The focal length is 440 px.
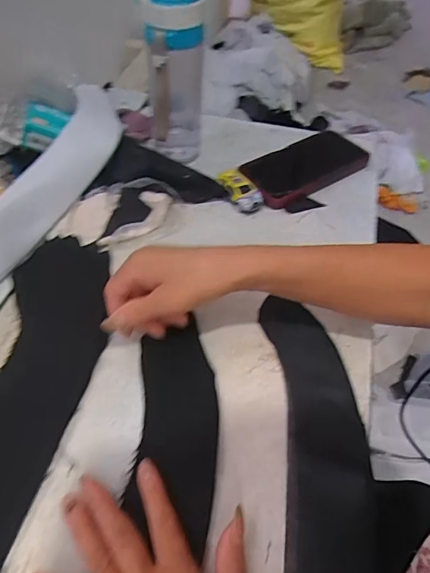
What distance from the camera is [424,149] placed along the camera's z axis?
125.7 cm

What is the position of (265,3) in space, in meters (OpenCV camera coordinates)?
(0.184, -1.033, 1.626)

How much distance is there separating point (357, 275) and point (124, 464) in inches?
8.96

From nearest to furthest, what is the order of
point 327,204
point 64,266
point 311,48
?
point 64,266 < point 327,204 < point 311,48

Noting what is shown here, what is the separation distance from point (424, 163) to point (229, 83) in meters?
0.579

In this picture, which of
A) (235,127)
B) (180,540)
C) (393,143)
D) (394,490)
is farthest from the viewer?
(393,143)

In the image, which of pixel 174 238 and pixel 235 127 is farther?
pixel 235 127

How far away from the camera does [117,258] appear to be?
1.478 feet

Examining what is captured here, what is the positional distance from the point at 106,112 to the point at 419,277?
433 mm

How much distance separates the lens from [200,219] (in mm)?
502

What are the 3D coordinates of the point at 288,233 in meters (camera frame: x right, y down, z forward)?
(0.082, -0.060, 0.502)

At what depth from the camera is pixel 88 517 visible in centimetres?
28.6

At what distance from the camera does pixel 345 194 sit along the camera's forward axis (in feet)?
1.765

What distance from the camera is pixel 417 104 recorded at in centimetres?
150.2

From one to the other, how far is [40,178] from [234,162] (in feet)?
0.798

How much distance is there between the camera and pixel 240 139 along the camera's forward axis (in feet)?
1.980

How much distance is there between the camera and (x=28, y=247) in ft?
1.466

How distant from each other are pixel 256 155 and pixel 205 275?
28.3cm

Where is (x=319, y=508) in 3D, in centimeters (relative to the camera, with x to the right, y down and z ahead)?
(7.3, 15.5, 31.2)

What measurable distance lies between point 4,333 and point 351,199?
0.406m

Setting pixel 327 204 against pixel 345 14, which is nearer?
pixel 327 204

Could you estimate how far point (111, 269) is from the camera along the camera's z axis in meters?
0.442
